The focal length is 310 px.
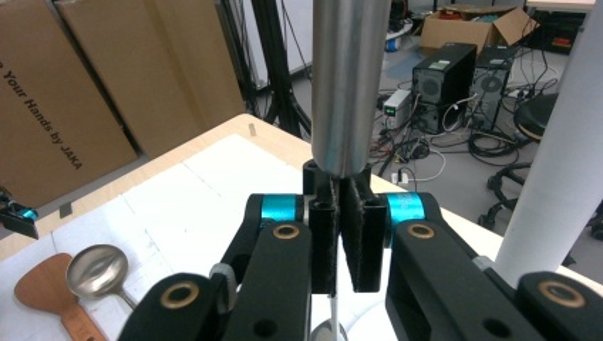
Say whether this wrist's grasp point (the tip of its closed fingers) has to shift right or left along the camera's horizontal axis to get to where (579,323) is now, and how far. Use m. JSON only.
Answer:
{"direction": "right", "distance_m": 0.033}

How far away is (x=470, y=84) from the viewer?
1703mm

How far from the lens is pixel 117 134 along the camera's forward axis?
1851 mm

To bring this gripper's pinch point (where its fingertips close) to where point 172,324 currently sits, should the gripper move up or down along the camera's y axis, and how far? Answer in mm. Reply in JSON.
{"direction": "down", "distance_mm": 17}

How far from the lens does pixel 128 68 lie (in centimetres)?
168.0

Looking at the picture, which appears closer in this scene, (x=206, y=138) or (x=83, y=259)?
(x=83, y=259)

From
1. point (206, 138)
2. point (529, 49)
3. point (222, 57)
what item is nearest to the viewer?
point (206, 138)

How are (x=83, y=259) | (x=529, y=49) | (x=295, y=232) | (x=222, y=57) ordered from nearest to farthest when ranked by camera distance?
(x=295, y=232)
(x=83, y=259)
(x=222, y=57)
(x=529, y=49)

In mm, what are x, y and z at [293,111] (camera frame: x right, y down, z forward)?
(-42, -300, 1594)

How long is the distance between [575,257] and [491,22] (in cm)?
175.6

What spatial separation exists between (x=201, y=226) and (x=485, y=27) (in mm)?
2372

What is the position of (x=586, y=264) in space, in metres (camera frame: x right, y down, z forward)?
(0.942, 0.316, 1.017)

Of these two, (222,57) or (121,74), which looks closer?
(121,74)

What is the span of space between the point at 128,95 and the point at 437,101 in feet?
5.49

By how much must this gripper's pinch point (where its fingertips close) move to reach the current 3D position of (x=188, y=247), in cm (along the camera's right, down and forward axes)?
(-17.8, 11.0, 34.6)

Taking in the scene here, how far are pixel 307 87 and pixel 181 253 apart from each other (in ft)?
7.25

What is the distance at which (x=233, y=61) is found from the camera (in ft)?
7.03

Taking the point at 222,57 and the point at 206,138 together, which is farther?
the point at 222,57

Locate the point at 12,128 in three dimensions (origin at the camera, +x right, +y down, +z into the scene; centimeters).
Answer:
(-142.6, -20.2, 151.0)

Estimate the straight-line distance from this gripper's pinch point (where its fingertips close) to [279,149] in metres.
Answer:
0.55

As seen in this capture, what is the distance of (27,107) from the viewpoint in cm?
152.0

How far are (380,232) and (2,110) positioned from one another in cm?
202.3

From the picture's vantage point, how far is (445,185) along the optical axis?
1398 millimetres

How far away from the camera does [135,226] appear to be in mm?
516

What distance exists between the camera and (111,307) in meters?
0.40

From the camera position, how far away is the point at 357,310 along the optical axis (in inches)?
13.55

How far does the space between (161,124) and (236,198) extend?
1610 mm
